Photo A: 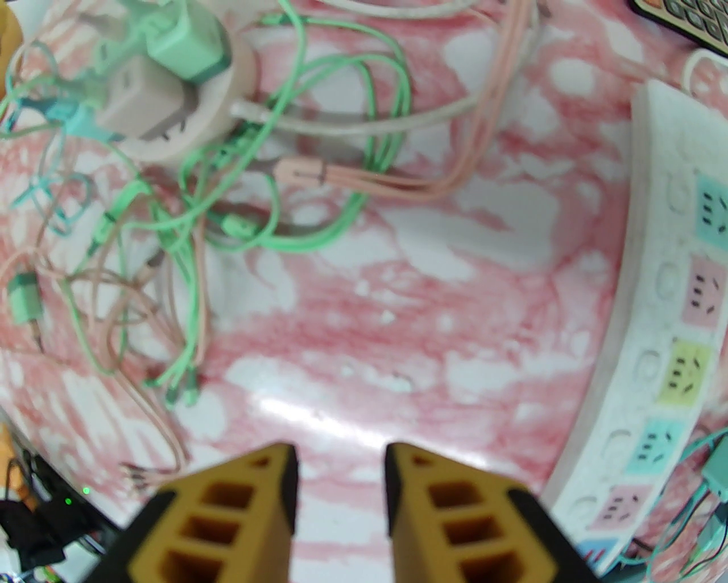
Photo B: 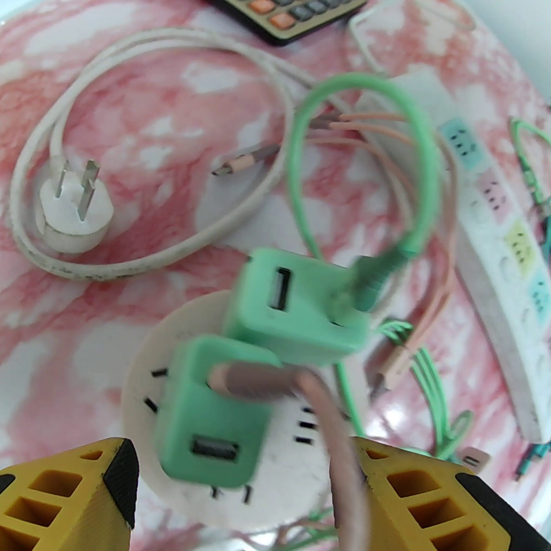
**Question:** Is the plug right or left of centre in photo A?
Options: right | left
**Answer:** left

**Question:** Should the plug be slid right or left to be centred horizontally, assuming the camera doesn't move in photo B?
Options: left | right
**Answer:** right

